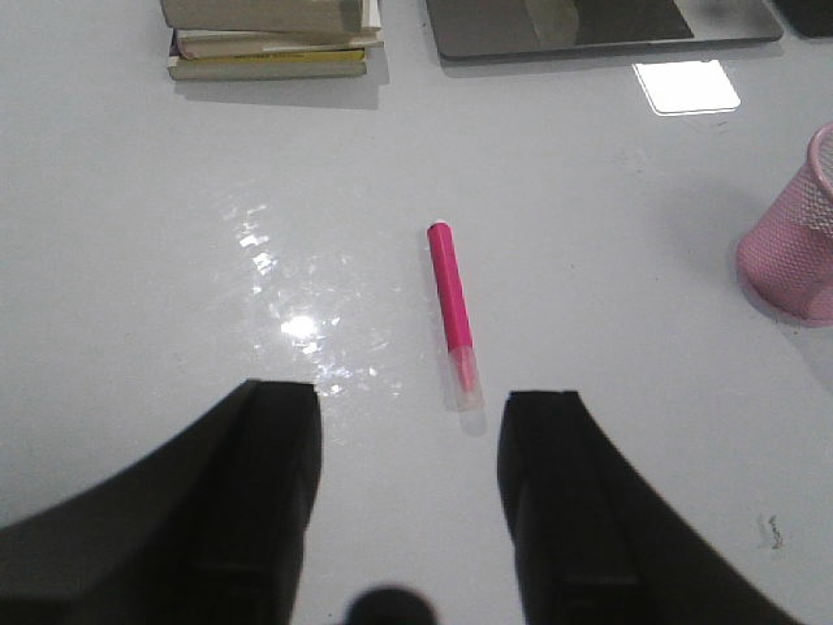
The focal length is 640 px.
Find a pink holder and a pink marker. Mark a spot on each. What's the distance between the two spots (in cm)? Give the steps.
Pink holder: at (785, 254), depth ≈ 39.0 cm
Pink marker: at (449, 287), depth ≈ 39.8 cm
Difference in the image plane ≈ 20.4 cm
Depth difference = 39.8 - 39.0 = 0.8 cm
Straight-line distance = √(difference in the image plane² + depth difference²) = √(20.4² + 0.8²) = 20.4 cm
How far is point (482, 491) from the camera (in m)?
0.34
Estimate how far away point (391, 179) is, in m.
0.46
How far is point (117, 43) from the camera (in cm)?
53.4
